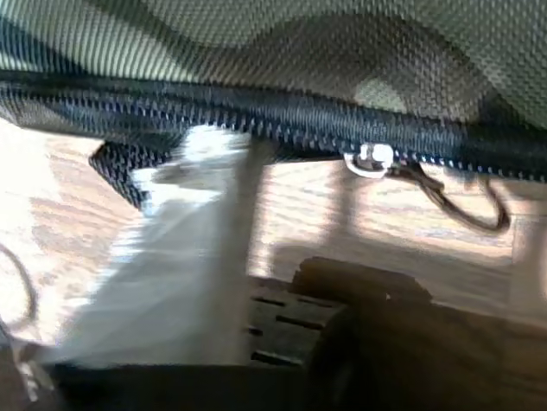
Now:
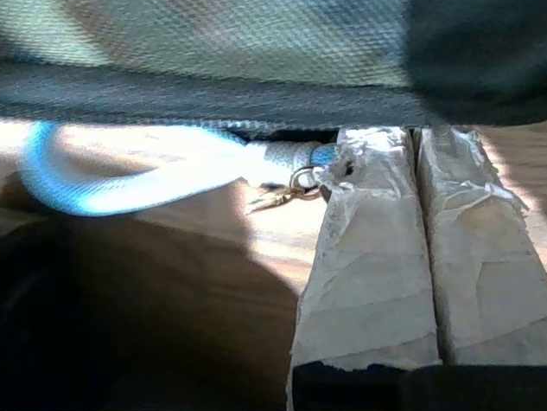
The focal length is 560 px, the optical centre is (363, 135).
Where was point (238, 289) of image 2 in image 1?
[539, 380]
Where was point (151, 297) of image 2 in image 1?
[440, 386]
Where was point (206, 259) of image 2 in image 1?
[505, 346]
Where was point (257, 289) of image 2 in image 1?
out of view
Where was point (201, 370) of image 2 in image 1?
out of view
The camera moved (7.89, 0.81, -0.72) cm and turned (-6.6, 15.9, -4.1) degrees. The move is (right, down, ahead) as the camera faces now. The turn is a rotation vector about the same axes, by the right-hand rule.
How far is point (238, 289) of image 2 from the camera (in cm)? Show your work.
Same point in image 1: (539, 380)
Lens distortion: small
With the camera's turn undone = (539, 380) rotated by (6.6, -15.9, 4.1) degrees = (360, 304)
Parallax in x = 360 − 238 = 122 px
Pixels from centre = 360 − 363 = -3 px
Depth = (focal length × move right − pixels from centre × move ahead) / parallax = (560 × 7.89 − (-3) × (-0.72)) / 122 = (4418.4 − 2.16) / 122 = 4416.24 / 122 = 36.2 cm
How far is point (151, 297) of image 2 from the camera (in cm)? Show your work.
Same point in image 1: (440, 386)
Lens distortion: small
With the camera's turn undone = (440, 386) rotated by (6.6, -15.9, 4.1) degrees = (268, 312)
Parallax in x = 268 − 151 = 117 px
Pixels from centre = 268 − 363 = -95 px
Depth = (focal length × move right − pixels from centre × move ahead) / parallax = (560 × 7.89 − (-95) × (-0.72)) / 117 = (4418.4 − 68.4) / 117 = 4350 / 117 = 37.2 cm
